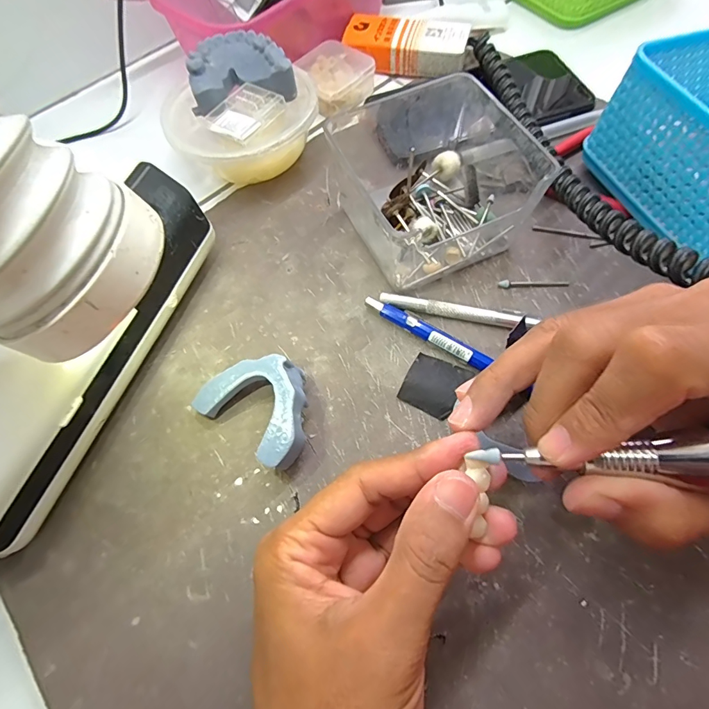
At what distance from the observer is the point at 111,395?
210 millimetres

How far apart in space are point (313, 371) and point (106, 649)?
0.518 ft

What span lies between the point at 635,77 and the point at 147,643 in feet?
1.239

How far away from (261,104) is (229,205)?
0.068m

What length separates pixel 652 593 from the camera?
0.183 metres

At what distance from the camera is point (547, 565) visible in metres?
0.190

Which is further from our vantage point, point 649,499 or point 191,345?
point 191,345

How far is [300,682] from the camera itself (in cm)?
12.2

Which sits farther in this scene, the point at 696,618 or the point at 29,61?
the point at 29,61

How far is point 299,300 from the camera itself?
0.844 ft

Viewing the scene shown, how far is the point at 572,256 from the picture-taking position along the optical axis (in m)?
0.262

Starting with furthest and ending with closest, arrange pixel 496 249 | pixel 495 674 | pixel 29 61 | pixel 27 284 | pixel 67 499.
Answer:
1. pixel 29 61
2. pixel 496 249
3. pixel 67 499
4. pixel 495 674
5. pixel 27 284

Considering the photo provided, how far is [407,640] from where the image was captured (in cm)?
11.7

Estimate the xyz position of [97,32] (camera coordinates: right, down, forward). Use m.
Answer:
(-0.227, -0.283, 0.366)

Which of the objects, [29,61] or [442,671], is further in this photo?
[29,61]

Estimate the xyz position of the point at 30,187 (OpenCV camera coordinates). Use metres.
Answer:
(-0.082, -0.042, 0.106)

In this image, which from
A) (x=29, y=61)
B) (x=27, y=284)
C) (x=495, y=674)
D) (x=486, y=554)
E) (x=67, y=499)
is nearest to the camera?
(x=27, y=284)

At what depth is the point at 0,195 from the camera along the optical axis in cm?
10.0

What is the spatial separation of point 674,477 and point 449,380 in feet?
0.368

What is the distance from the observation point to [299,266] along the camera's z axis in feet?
0.879

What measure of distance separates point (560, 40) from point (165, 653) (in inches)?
20.56

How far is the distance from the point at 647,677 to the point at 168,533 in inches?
8.65

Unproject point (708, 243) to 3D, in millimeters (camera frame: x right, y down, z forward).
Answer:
(190, -60, 224)
